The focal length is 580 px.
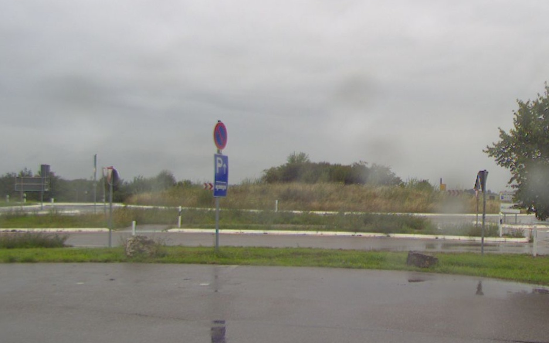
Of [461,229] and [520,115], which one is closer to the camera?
[520,115]

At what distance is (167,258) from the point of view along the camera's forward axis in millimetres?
11848

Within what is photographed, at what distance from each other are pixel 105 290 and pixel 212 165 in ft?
16.0

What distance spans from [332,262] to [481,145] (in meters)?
6.84

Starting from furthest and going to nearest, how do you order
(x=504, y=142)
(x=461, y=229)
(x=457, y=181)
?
(x=457, y=181) → (x=461, y=229) → (x=504, y=142)

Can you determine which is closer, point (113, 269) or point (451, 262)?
point (113, 269)

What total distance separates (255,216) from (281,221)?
374cm

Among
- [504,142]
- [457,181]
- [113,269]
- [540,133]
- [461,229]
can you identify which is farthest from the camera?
[457,181]

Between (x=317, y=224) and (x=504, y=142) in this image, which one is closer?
(x=504, y=142)

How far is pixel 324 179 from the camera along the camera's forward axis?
6229cm

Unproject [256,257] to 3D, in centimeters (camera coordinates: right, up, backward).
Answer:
(-35, -169, -1197)

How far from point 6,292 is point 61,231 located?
59.3 feet

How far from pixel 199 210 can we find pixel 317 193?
16586 millimetres

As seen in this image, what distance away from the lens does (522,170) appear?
614 inches

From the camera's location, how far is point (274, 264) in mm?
11403

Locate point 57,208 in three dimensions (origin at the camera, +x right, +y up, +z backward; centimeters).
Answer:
(-1290, -221, -3739)

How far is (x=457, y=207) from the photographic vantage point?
47888mm

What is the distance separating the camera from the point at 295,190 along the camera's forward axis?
49.5 meters

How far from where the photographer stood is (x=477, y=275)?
10.4 metres

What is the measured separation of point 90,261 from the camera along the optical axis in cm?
1146

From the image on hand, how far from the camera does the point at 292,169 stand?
213 feet

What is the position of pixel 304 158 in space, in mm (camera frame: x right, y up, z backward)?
(3460, 1376, -65460)

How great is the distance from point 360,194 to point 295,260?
1562 inches
